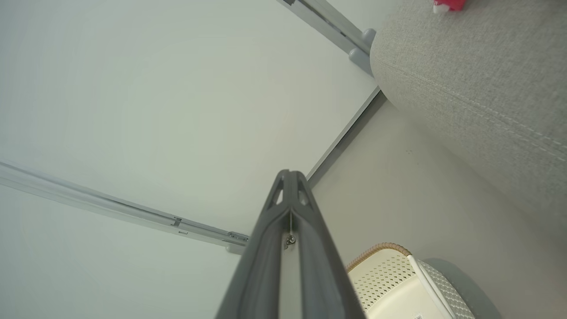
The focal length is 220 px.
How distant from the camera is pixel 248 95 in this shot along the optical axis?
0.745m

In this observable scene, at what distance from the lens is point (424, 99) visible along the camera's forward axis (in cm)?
27.5

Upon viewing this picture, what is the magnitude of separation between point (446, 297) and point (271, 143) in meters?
0.666

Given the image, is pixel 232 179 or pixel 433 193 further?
pixel 232 179

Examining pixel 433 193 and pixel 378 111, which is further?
pixel 378 111

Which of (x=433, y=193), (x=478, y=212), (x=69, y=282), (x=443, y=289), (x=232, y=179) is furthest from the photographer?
(x=232, y=179)

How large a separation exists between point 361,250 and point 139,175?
2.855ft

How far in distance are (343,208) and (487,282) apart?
0.441 m

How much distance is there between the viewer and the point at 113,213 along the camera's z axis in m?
0.823

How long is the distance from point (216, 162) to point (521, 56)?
2.803 feet

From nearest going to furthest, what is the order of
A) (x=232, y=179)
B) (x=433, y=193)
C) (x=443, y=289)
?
(x=443, y=289)
(x=433, y=193)
(x=232, y=179)

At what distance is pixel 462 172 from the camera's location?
486 millimetres

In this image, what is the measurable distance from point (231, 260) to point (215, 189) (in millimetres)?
318

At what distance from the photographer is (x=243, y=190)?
37.99 inches

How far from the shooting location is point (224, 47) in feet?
2.169

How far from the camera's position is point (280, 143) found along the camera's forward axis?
854mm

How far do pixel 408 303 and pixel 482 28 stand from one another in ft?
1.726

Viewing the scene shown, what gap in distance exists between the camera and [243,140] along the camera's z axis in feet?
2.734

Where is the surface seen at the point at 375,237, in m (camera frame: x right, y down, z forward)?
(0.269, 0.225, 0.622)

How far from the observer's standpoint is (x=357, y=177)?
30.86 inches

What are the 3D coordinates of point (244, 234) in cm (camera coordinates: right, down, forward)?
(-19.5, 38.7, 111.2)

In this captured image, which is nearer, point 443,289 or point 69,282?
point 443,289

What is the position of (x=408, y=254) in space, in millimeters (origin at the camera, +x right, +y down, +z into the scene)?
(212, 161, 361)
